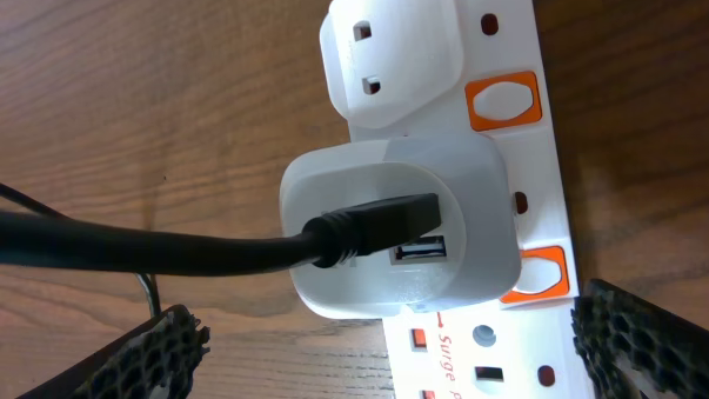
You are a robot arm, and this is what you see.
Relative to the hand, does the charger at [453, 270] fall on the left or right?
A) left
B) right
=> B
